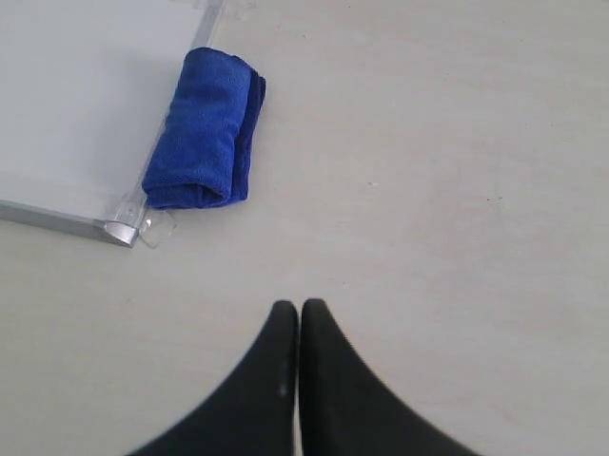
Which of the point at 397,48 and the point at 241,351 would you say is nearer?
the point at 241,351

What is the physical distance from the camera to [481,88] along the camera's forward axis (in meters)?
0.482

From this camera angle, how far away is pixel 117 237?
0.386 m

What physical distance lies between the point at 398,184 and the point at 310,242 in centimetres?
10.0

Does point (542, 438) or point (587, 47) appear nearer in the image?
point (542, 438)

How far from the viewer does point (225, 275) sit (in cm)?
39.2

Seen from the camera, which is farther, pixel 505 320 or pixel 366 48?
pixel 366 48

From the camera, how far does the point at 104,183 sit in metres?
0.421

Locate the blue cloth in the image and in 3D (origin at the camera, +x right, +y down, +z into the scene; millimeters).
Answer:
(204, 131), at (-86, -66, 405)

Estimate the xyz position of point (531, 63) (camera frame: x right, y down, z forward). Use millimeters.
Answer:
(240, -153, 497)

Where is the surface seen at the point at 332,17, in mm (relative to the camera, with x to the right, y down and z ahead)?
(32, -210, 518)

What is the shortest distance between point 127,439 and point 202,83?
294mm

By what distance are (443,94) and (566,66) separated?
13.9 centimetres

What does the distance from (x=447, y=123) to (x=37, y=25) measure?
437 mm

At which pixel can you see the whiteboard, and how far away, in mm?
(81,105), 457 mm

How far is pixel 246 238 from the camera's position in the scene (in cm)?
40.6

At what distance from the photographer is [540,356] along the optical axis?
14.56 inches

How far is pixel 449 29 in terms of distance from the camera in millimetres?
514

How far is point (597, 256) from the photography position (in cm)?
40.7
